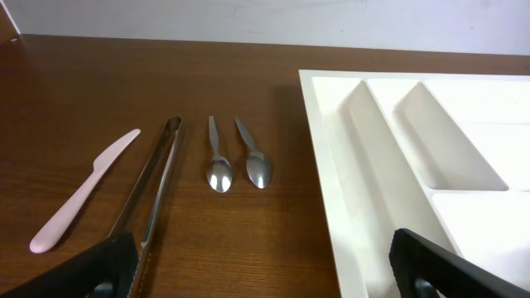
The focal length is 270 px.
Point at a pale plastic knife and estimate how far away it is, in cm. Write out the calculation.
Pixel: (84, 190)
Edges: (35, 252), (131, 130)
Apparent size = sqrt((131 - 35)^2 + (252 - 130)^2) = 155 px
True size: about 16.7 cm
Depth = focal length * true size / apparent size = 270 * 16.7 / 155 = 29.1 cm
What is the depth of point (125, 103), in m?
0.401
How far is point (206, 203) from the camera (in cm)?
27.7
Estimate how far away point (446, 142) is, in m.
0.319
